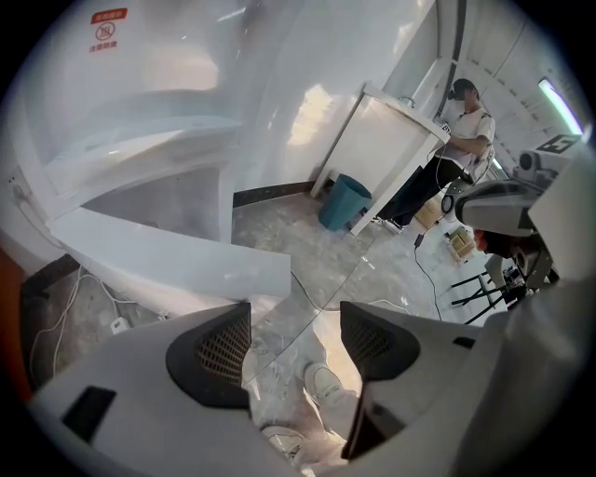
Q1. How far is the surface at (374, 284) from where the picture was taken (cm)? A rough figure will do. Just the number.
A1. 71

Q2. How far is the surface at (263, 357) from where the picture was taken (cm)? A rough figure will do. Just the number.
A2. 34

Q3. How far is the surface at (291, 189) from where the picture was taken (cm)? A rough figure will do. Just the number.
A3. 90

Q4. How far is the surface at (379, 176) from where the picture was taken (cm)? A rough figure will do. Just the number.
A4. 73

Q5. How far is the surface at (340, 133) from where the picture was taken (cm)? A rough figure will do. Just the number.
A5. 77

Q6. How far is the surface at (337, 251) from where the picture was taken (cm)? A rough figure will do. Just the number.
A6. 77

